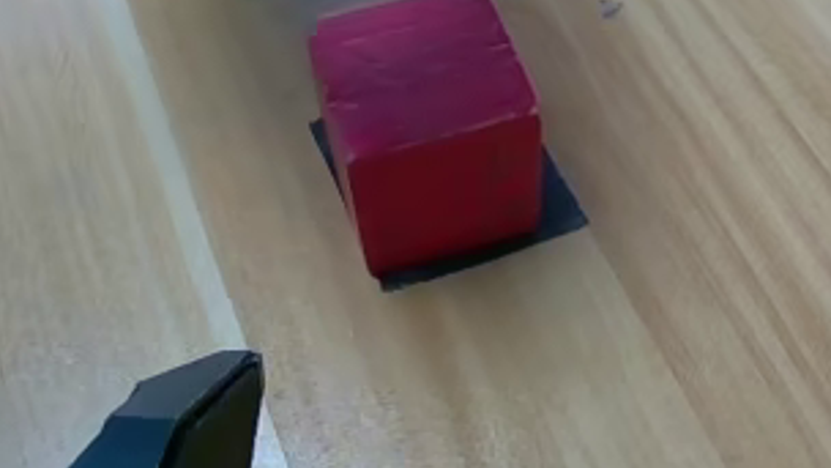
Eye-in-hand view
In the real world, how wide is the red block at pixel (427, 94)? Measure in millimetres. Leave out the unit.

40

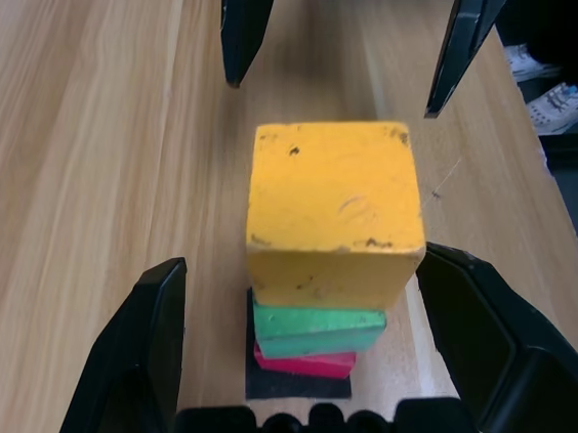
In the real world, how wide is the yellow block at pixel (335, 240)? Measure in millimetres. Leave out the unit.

40

